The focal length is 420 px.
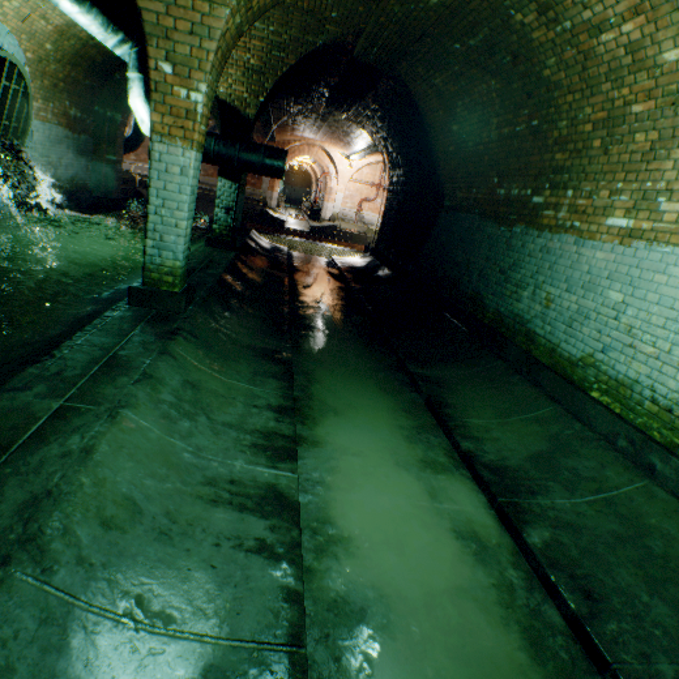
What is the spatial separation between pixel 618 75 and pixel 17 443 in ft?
19.9

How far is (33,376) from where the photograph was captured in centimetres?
294

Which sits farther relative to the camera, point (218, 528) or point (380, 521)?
point (380, 521)

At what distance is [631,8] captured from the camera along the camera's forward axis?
12.6 ft

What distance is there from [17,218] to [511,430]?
33.8 ft

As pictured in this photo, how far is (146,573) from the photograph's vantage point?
2027 mm

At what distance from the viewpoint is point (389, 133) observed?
1257 cm

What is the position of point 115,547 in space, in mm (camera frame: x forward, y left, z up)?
(2034, 1099, -1017)

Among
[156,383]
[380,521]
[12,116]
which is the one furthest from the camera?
[12,116]

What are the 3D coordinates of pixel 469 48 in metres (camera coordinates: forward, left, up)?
(6.24, -1.94, 4.37)

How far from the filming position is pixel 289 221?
2759 cm

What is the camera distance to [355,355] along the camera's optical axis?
20.4ft

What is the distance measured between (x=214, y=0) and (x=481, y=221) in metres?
5.43

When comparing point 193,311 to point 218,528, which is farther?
point 193,311

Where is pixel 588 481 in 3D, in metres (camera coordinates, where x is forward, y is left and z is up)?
(3.77, -2.17, -1.23)

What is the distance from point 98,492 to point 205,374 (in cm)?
187

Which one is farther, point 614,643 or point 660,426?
point 660,426

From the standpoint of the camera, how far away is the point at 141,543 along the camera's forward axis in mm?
2137

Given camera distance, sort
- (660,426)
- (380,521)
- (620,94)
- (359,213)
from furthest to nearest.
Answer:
1. (359,213)
2. (620,94)
3. (660,426)
4. (380,521)

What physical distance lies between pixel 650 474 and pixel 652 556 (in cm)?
89

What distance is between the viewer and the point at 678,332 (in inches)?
149

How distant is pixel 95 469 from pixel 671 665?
332cm

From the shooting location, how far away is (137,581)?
6.46 feet
